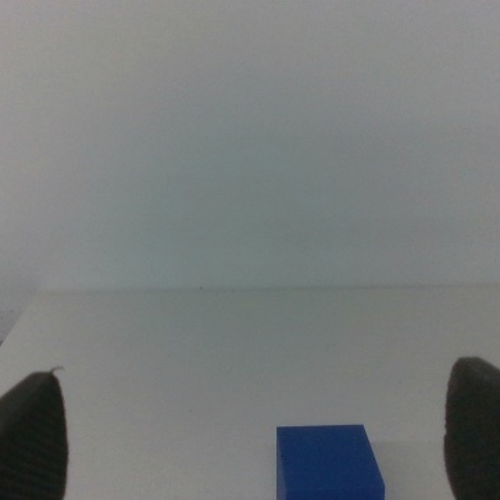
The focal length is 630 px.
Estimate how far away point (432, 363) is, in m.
0.520
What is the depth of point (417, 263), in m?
0.645
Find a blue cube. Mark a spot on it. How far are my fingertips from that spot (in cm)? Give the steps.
Where the fingertips would meet: pixel (255, 414), depth: about 11.9 cm
Blue cube: pixel (328, 471), depth: about 33.0 cm
Forward = object depth - fingertip depth = 33.0 - 11.9 = 21.1 cm
Right of the fingertips: about 4.5 cm
Down from the fingertips: about 8.5 cm
Distance = sqrt(forward^2 + right^2 + down^2) = sqrt(21.1^2 + 4.5^2 + 8.5^2) = 23.2 cm
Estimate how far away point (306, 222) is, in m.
0.628
